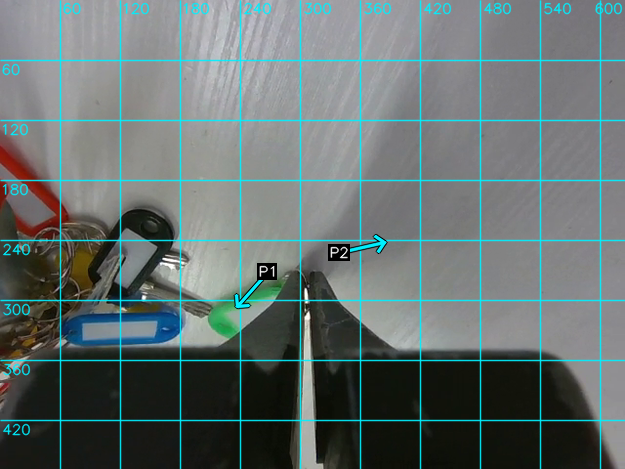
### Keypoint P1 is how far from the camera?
16.7 cm or so.

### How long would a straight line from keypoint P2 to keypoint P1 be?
They're about 7.1 cm apart.

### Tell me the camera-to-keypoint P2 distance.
Estimated at 13.9 cm.

